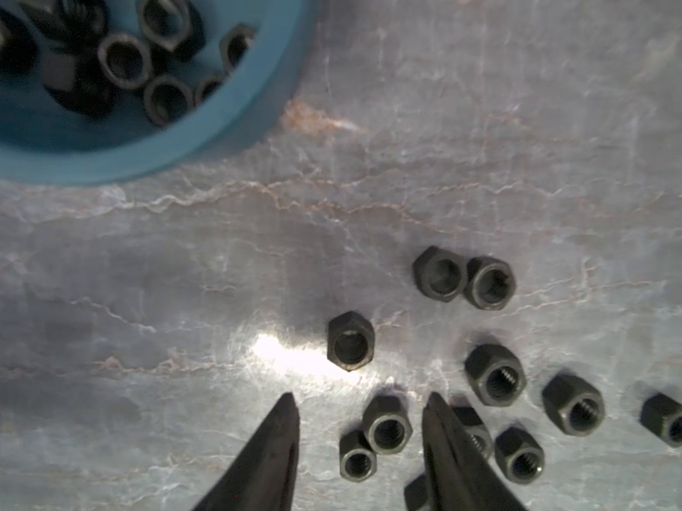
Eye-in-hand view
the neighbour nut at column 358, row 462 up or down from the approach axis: down
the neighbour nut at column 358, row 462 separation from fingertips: 6.6 cm
